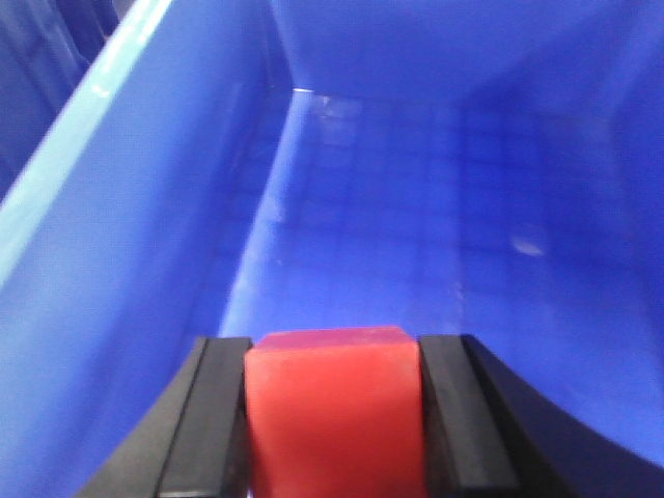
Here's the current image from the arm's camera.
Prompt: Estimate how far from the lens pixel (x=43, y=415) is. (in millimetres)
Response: 208 mm

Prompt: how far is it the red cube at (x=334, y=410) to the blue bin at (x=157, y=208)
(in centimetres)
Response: 22.4 cm

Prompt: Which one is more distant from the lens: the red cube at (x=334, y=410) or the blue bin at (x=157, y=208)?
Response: The blue bin

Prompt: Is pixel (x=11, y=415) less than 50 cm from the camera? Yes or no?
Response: Yes

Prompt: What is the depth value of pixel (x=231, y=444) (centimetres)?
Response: 8.1 cm

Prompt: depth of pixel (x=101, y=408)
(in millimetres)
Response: 252 mm

